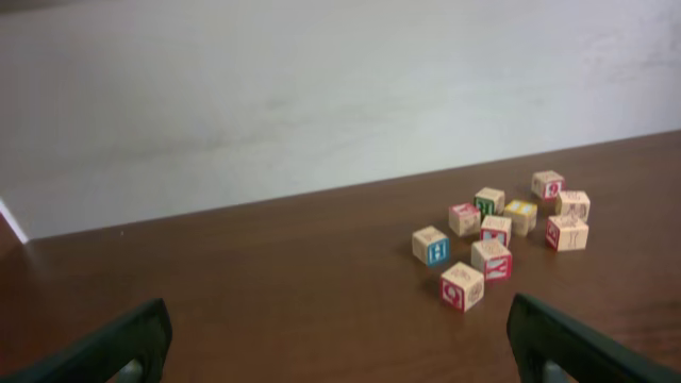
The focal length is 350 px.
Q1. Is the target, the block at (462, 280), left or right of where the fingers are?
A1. right

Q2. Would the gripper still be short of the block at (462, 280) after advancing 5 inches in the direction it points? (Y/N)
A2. Y

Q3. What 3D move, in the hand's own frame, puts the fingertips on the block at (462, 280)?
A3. right 4.7 inches, down 6.0 inches, forward 7.7 inches

